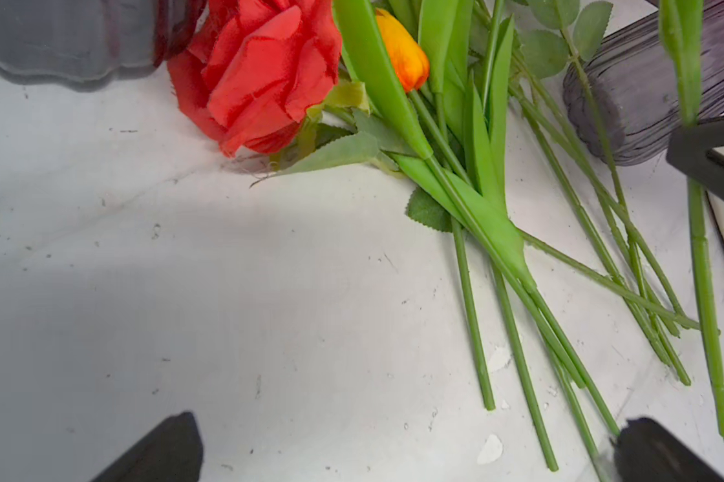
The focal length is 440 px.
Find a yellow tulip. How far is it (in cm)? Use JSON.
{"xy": [409, 59], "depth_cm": 22.1}
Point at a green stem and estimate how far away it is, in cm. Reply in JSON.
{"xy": [500, 283], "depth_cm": 25.6}
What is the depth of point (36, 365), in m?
0.14
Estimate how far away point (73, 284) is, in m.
0.15
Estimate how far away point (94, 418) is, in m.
0.14
